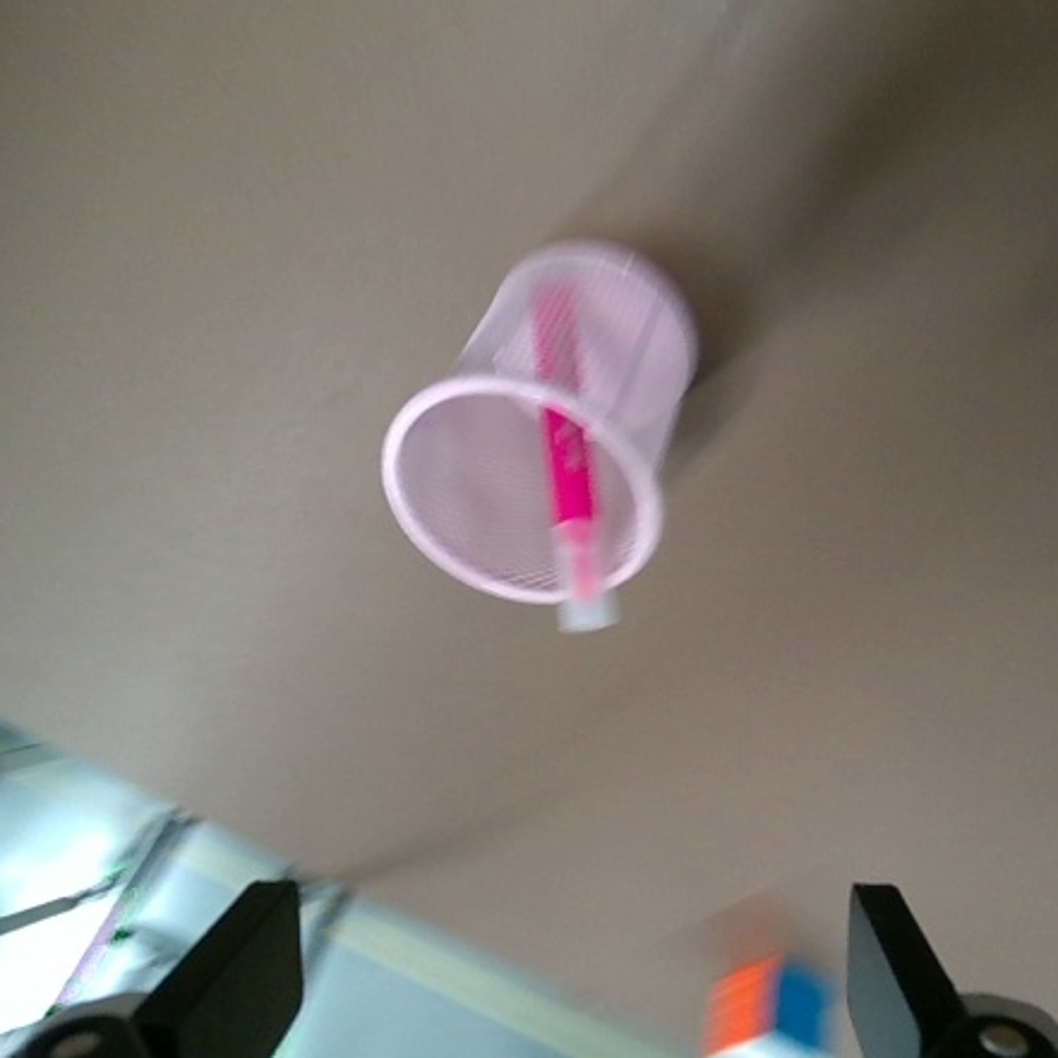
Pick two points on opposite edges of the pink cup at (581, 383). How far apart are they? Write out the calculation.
Actual span ≈ 12.8 cm
Edges: (468, 583), (649, 264)
Span in pixels = sqrt((649 - 468)^2 + (583 - 264)^2) = 367 px
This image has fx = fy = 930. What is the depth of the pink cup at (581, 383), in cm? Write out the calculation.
Depth = focal length * actual span / span in pixels = 930 * 12.8 / 367 = 32.4 cm
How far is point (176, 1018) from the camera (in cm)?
11.4
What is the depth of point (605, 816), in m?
0.586
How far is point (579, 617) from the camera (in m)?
0.305
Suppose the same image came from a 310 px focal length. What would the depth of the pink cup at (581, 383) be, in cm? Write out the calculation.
Depth = focal length * actual span / span in pixels = 310 * 12.8 / 367 = 10.8 cm
